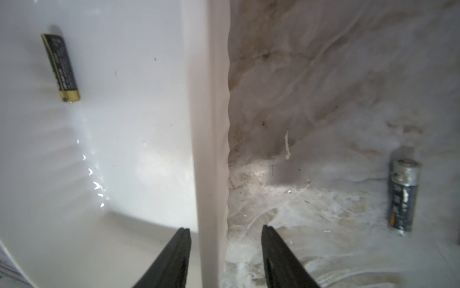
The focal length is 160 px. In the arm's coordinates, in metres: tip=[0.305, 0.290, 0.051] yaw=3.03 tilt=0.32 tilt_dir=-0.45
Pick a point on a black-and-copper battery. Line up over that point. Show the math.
Black-and-copper battery: at (406, 168)
Going straight down, the gripper lands at: (240, 198)
Gap right in the image ≈ 0.086 m
Gap up in the image ≈ 0.041 m
Image right, in the arm's axes = (cos(yaw), sin(yaw)) = (cos(3.03), sin(3.03)) = (-0.994, 0.111)
Image up, in the arm's axes = (-sin(yaw), cos(yaw)) = (-0.111, -0.994)
Move = gap right × image right + gap up × image up = 0.086 × (-0.994, 0.111) + 0.041 × (-0.111, -0.994) = (-0.090, -0.031) m
Target = tip + move = (0.305, 0.290) + (-0.090, -0.031) = (0.215, 0.259) m
Length of the move = √((-0.090)² + (-0.031)²) = 0.095 m
Lined up before the move (within 0.02 m)? 0.095 ≥ 0.02, so no
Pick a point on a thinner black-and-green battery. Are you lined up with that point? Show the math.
Thinner black-and-green battery: at (53, 41)
Going straight down, the gripper lands at: (240, 198)
Gap right in the image ≈ -0.131 m
Gap up in the image ≈ 0.102 m
Image right, in the arm's axes = (cos(yaw), sin(yaw)) = (cos(3.03), sin(3.03)) = (-0.994, 0.111)
Image up, in the arm's axes = (-sin(yaw), cos(yaw)) = (-0.111, -0.994)
Move = gap right × image right + gap up × image up = -0.131 × (-0.994, 0.111) + 0.102 × (-0.111, -0.994) = (0.119, -0.116) m
Target = tip + move = (0.305, 0.290) + (0.119, -0.116) = (0.424, 0.174) m
Length of the move = √(0.119² + (-0.116)²) = 0.166 m
Lined up (within 0.02 m)? 0.166 ≥ 0.02, so no
